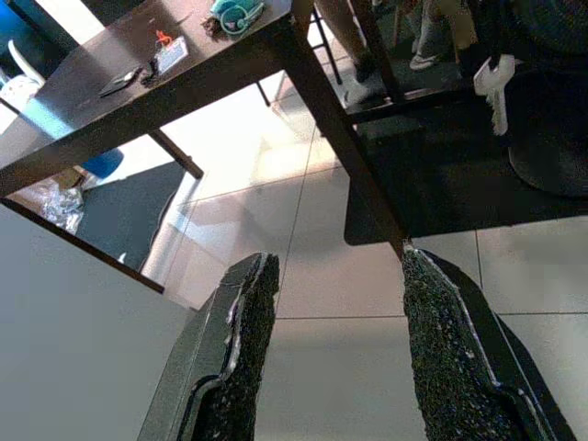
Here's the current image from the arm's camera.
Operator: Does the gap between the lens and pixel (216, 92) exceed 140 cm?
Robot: no
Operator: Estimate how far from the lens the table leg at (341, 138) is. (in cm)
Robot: 65.1 cm
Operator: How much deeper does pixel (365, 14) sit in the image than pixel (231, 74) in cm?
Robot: 41.2 cm
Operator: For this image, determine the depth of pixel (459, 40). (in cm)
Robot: 119.3 cm
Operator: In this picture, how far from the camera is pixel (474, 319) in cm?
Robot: 7.4 cm
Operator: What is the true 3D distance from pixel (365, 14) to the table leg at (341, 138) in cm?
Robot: 53.6 cm
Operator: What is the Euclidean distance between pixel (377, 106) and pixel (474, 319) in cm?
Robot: 117.6 cm
